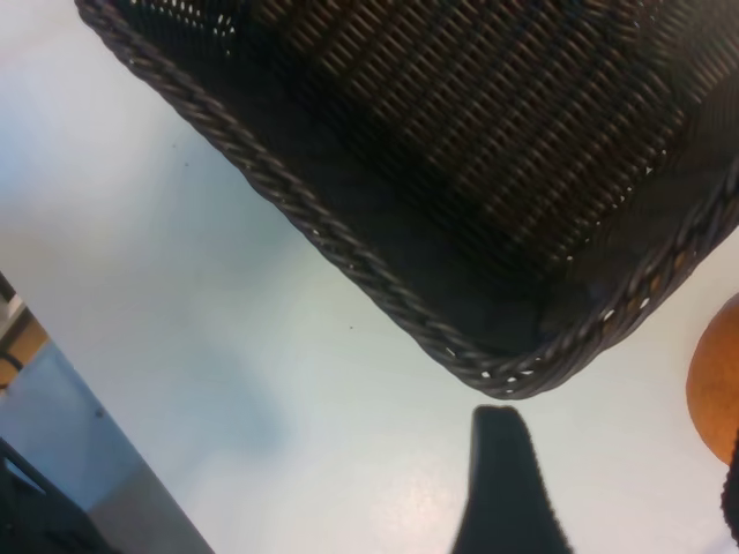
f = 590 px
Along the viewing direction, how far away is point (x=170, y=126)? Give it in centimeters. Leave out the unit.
32.3

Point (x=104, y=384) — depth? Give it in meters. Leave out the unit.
0.323

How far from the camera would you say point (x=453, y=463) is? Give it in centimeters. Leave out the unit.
28.3

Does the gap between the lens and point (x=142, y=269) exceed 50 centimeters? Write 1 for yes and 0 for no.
0

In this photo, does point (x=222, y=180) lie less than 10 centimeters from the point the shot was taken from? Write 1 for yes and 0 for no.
0

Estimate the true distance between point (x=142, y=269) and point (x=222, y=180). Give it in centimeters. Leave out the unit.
6.6

